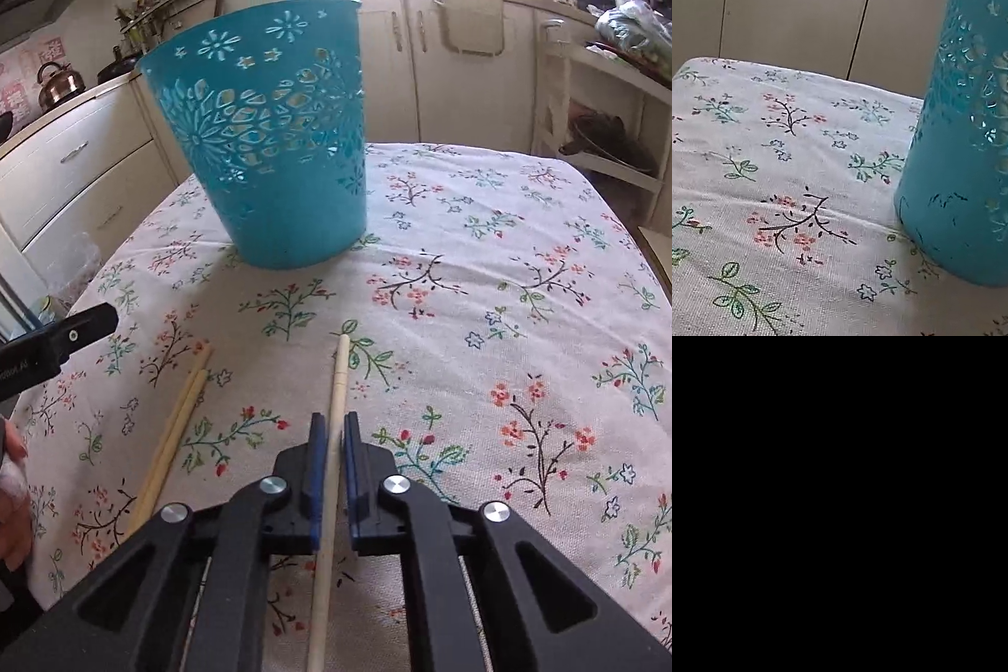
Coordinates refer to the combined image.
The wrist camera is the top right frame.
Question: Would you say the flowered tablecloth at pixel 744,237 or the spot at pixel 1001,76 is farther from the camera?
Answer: flowered tablecloth at pixel 744,237

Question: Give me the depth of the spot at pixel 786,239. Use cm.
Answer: 18.5

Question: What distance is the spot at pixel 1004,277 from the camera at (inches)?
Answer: 7.8

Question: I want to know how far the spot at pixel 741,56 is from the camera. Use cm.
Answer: 105.2

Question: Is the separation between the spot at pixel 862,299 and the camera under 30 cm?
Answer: Yes.

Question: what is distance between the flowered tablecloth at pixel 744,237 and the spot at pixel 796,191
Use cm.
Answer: 5.0

